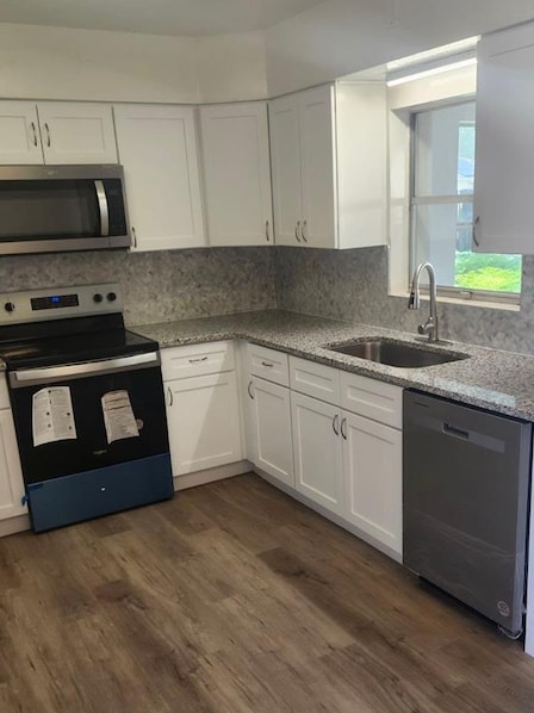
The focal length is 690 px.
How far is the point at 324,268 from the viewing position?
4071 millimetres

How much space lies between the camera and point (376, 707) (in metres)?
2.07

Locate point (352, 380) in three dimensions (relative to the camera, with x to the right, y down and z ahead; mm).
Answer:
(365, 107, 2941)

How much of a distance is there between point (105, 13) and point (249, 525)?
2.50 metres

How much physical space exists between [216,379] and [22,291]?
3.73 feet

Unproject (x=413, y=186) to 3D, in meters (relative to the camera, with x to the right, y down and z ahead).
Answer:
(0.73, -0.84, 3.49)

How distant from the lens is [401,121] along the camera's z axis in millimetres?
3457

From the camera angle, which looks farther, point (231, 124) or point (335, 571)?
point (231, 124)

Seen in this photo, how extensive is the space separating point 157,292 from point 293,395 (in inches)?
50.1

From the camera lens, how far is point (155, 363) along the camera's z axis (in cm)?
359

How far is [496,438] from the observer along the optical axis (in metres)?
2.23

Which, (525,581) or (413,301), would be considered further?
(413,301)

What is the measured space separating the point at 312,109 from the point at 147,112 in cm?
94

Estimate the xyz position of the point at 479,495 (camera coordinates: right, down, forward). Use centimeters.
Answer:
(74, 48, 233)

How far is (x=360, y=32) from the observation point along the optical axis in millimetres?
3102

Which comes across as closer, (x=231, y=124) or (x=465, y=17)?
(x=465, y=17)

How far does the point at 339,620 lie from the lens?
2.55 m

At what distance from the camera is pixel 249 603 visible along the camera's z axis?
271cm

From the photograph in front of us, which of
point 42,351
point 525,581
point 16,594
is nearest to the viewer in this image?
point 525,581

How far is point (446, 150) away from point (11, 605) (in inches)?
110

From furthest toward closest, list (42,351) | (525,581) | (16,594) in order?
(42,351), (16,594), (525,581)

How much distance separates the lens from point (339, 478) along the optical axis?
315 centimetres

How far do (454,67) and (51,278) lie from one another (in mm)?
2328
